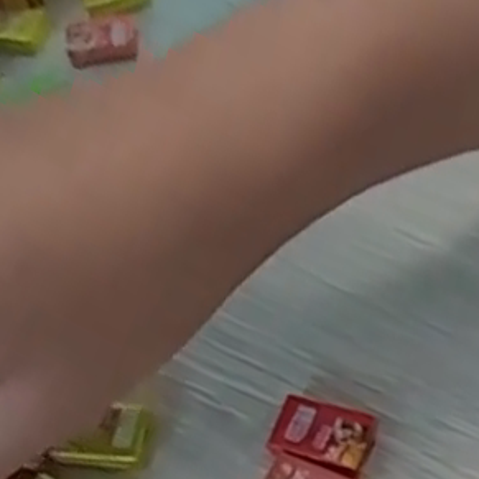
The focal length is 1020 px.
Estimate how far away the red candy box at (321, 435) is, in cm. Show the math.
Edge pixels: (275, 420), (372, 449)
Physical size ≈ 2.8 cm
Apparent size = √((372 - 275)² + (449 - 420)²) = 101 px
Depth = focal length · physical size / apparent size = 1020 · 2.8 / 101 = 28.3 cm
